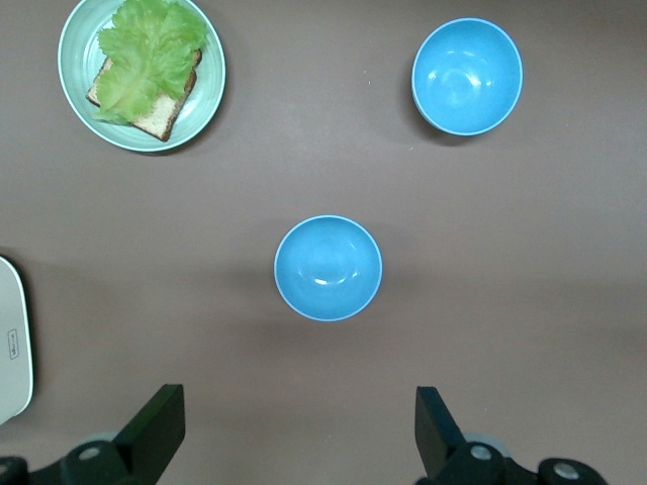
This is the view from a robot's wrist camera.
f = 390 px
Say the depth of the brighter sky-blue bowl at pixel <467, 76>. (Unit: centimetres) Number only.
50.1

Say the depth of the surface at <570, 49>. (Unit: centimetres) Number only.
50.7

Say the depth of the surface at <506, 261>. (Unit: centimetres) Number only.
54.6

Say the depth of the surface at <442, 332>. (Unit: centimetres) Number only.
55.8

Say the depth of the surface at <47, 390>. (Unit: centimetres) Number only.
55.1

